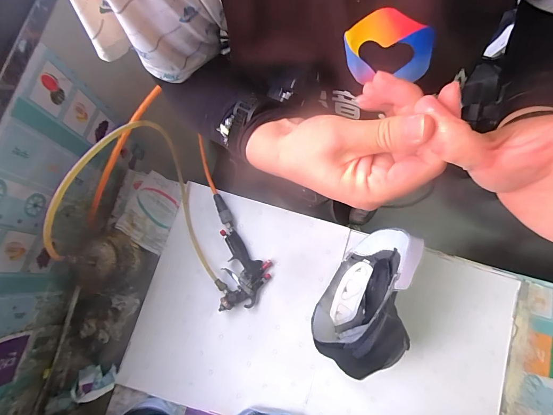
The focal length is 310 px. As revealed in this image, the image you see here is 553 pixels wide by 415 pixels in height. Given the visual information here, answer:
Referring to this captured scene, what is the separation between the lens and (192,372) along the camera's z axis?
67.0 centimetres

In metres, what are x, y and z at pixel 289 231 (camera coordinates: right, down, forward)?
(0.030, 0.055, 0.718)

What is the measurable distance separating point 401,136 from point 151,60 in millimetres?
262

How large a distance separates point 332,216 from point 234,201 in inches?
9.15

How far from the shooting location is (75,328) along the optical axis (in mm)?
688

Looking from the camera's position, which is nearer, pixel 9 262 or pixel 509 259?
pixel 9 262

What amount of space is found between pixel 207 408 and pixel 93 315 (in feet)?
1.065

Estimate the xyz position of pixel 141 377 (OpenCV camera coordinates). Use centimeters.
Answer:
(-29.2, 36.8, 66.5)

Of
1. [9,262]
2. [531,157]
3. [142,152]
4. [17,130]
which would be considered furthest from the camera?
[142,152]

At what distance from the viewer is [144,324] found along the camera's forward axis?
2.251 feet

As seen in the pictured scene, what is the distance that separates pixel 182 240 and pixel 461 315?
0.659m

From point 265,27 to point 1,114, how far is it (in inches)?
16.33

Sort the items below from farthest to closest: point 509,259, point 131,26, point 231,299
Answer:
1. point 509,259
2. point 231,299
3. point 131,26

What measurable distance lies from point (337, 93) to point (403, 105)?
14.6 cm

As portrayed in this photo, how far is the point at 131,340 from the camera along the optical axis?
68.0cm

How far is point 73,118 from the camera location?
0.553 meters

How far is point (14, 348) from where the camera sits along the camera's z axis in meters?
0.582

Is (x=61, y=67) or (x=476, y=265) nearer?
(x=61, y=67)

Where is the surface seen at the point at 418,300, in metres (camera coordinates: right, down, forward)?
(0.325, 0.214, 0.705)

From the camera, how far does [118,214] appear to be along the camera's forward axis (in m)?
0.757

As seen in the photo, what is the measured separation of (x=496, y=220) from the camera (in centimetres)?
158.8

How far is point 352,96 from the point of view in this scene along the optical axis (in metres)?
0.322

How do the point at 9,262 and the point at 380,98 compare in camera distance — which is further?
the point at 9,262
